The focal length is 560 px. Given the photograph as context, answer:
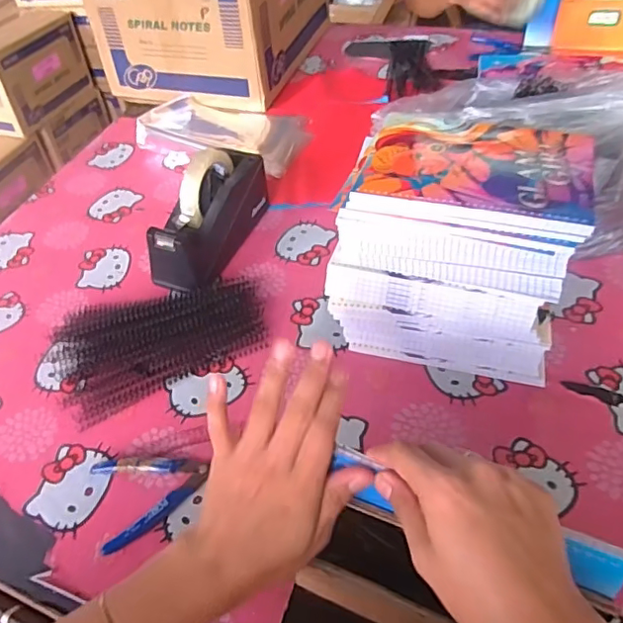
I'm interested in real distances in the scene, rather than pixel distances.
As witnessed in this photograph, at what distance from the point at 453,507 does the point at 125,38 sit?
1.013 m

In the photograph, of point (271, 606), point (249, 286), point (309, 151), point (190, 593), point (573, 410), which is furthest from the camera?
point (309, 151)

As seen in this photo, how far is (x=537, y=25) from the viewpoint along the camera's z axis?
1068 millimetres

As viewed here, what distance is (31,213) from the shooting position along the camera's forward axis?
85.0 centimetres

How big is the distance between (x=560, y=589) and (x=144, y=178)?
0.808 meters

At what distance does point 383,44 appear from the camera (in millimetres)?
1159

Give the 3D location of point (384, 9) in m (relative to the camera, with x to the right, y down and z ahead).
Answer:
(0.307, -1.276, 2.275)

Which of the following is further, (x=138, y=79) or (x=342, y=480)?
(x=138, y=79)

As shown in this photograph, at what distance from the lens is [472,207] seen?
48.4 centimetres

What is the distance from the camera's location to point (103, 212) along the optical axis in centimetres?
84.0

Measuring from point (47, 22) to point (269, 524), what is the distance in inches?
88.91

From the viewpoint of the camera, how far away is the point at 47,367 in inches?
24.99

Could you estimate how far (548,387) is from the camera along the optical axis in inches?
23.43

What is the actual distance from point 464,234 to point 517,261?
2.00 inches

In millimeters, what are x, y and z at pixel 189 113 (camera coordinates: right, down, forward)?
(-230, -375, 1008)

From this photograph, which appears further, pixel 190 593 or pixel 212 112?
pixel 212 112

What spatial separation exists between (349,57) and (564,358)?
30.90 inches

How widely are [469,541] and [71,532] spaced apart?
1.222 feet

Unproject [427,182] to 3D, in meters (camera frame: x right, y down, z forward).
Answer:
(0.105, -0.119, 0.510)

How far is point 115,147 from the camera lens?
0.975 m

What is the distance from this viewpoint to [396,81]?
1039 millimetres

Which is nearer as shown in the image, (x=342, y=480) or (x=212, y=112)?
(x=342, y=480)

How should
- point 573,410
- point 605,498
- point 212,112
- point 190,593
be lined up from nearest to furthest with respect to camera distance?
point 190,593, point 605,498, point 573,410, point 212,112
